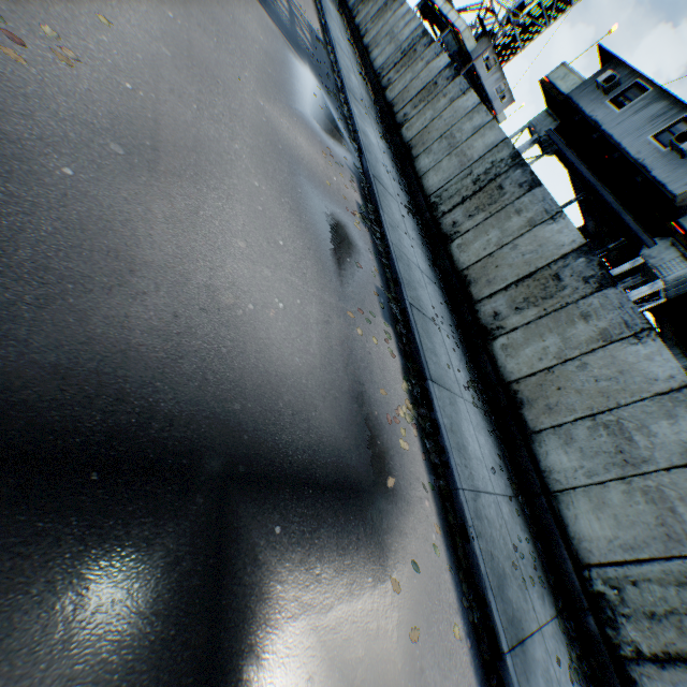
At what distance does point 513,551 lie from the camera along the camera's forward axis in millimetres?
5590

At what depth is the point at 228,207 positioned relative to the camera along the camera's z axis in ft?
13.8

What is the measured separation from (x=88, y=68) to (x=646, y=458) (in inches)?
379

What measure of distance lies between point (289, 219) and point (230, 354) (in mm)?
2880

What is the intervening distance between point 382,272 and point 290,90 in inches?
197

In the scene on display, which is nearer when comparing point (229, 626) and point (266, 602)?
point (229, 626)

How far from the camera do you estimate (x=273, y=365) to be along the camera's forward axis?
11.7 feet

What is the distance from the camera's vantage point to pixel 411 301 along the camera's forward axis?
7.38 m

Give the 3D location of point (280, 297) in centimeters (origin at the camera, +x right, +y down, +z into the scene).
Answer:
(-77, -56, 420)

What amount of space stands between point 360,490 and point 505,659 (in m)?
2.79

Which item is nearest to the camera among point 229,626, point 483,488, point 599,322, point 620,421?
point 229,626

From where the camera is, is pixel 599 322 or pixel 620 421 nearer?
pixel 620 421

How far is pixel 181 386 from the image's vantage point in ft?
8.83

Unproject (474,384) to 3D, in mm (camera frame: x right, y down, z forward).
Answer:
(3086, 970, 8062)

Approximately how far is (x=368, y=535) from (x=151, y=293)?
3.09 meters

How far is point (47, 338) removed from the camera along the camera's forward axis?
215 cm

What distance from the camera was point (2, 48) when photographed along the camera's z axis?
2.82m

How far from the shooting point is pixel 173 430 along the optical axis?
2.49 meters

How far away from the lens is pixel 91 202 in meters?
2.81

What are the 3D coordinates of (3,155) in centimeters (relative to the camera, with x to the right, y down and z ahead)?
(-242, -134, 245)

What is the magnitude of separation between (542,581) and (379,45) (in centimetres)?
2434

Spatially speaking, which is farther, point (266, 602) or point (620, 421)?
point (620, 421)

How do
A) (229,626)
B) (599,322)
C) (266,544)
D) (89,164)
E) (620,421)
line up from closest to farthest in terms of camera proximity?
(229,626)
(266,544)
(89,164)
(620,421)
(599,322)
